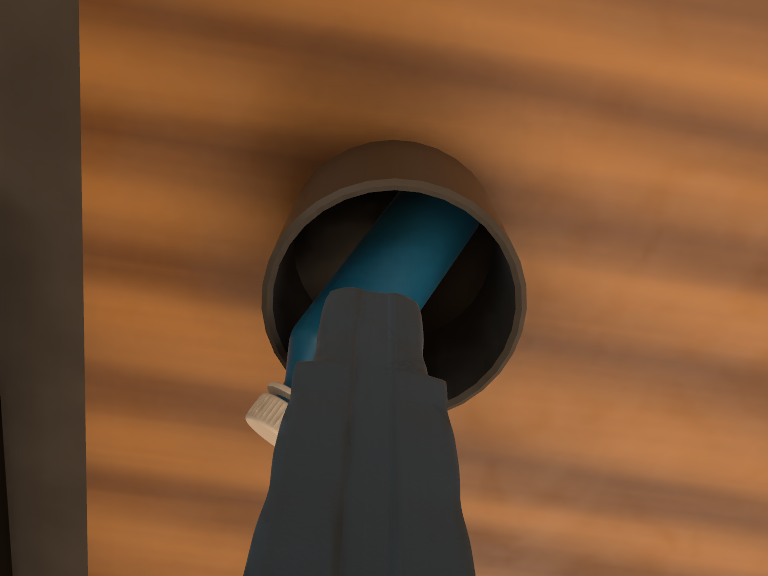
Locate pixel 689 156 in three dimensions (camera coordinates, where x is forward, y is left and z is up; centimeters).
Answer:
(22.9, -9.7, 4.2)

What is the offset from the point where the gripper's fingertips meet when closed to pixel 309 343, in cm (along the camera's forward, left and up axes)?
(1.9, 1.6, -0.6)

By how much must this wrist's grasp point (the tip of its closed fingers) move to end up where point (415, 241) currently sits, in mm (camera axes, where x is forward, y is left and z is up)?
(33, -12, 21)

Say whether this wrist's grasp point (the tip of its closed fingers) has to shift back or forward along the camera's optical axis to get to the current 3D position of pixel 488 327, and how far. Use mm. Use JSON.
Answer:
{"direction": "forward", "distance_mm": 52}

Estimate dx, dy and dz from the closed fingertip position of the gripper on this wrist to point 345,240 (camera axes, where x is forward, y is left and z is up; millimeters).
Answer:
(70, 9, 24)

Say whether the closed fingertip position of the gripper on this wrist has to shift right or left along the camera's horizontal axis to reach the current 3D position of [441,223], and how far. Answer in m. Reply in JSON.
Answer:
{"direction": "right", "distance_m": 0.020}

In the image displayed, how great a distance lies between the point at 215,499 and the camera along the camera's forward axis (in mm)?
282

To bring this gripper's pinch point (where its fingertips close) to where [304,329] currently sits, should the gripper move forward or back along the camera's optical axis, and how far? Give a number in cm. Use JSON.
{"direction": "forward", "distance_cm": 2.1}

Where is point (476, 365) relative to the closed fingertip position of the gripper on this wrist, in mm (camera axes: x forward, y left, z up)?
(43, -30, -14)

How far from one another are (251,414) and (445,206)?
79 millimetres

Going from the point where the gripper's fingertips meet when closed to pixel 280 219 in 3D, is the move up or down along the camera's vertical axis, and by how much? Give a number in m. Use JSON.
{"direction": "up", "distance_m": 0.031}

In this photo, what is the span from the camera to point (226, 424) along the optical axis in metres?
0.269

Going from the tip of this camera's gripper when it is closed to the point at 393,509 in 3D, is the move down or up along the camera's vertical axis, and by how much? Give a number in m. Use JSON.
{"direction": "down", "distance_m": 0.021}

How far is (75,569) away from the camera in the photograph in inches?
11.66

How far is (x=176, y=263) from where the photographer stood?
244 millimetres

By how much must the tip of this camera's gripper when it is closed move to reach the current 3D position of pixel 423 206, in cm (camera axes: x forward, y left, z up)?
(3.8, -1.5, 3.2)

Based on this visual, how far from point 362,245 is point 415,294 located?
0.068 ft

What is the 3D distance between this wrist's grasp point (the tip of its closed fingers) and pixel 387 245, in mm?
37

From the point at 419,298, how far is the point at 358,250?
2.2 cm

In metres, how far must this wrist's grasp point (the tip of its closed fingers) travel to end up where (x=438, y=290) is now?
0.080
